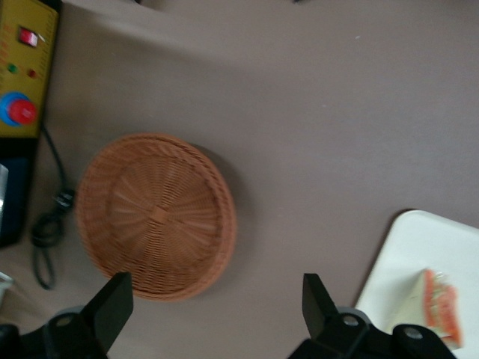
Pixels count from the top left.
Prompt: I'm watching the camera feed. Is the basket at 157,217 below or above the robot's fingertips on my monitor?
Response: above

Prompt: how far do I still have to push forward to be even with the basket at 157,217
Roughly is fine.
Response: approx. 14 in

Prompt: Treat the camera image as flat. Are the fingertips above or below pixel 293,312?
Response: above

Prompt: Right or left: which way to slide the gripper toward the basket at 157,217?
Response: left

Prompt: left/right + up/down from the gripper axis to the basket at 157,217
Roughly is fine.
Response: 5 in left / 3 in down

